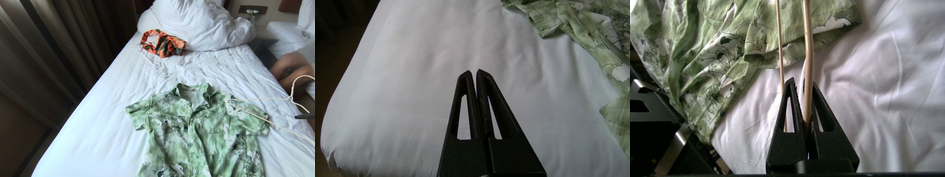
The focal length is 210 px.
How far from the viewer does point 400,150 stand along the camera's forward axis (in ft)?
0.818

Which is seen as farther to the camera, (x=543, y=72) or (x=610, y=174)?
(x=543, y=72)

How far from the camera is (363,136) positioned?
0.250 meters

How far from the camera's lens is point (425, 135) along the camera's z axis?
25.9 centimetres

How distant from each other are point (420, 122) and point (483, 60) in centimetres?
15.7

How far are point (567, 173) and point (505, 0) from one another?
37.8 centimetres

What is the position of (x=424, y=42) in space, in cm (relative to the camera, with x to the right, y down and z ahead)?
(-8.6, -8.0, 35.4)

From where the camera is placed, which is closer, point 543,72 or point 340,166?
point 340,166

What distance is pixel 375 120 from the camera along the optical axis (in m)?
0.259

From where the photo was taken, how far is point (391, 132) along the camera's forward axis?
0.256 meters

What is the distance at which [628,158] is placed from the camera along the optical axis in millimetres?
291

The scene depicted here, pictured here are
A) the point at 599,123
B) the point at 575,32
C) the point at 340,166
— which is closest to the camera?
the point at 340,166

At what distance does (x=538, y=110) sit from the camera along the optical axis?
0.315m

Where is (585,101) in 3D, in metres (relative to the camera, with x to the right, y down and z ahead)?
(0.175, 0.020, 0.336)

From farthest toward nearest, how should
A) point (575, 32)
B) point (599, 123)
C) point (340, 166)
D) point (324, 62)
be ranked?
1. point (324, 62)
2. point (575, 32)
3. point (599, 123)
4. point (340, 166)

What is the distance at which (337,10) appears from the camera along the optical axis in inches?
46.21

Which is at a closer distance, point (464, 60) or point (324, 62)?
point (464, 60)

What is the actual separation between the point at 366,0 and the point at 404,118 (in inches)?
54.25

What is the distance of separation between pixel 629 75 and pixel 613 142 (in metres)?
0.095

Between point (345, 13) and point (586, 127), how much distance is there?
4.734ft

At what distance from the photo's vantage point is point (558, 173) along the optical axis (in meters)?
0.269

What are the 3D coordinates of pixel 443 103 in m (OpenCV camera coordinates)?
(-0.042, 0.021, 0.290)

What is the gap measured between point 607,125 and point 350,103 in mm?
363
